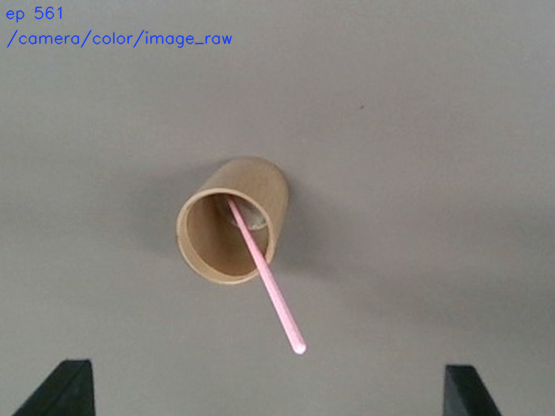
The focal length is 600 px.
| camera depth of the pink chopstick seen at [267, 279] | 468 millimeters |
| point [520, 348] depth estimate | 627 millimeters |
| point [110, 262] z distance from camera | 644 millimeters |
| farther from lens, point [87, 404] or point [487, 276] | Point [487, 276] |
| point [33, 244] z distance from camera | 646 millimeters |
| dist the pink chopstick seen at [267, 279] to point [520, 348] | 322 millimeters |
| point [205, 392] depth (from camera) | 679 millimeters |
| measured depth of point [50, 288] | 660 millimeters |
